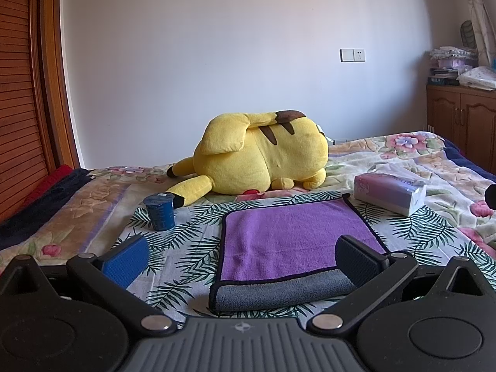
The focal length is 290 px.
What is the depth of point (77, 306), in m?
0.059
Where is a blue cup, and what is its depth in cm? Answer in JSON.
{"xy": [160, 212], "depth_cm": 57.5}
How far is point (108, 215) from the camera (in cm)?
67.7
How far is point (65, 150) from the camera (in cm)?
166.5
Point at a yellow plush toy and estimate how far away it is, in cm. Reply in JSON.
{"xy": [261, 154], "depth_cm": 79.2}
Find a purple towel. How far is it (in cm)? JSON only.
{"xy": [288, 239], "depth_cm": 51.1}
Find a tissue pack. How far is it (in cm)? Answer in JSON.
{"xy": [389, 193], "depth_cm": 56.4}
